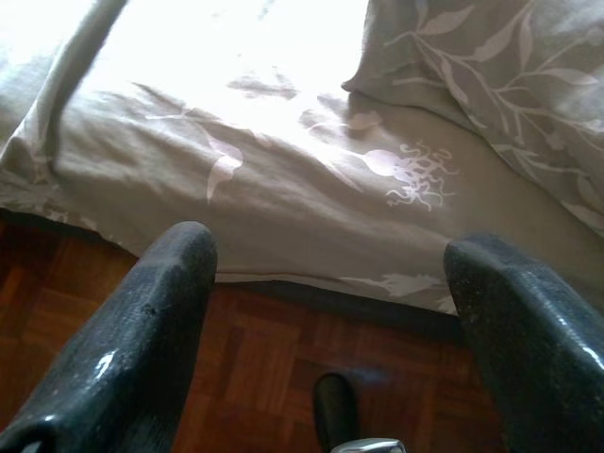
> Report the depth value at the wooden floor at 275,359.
671 mm
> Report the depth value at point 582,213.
244 mm
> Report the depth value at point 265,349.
675 mm
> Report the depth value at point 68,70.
318 mm
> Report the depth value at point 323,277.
350 mm
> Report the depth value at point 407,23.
253 mm
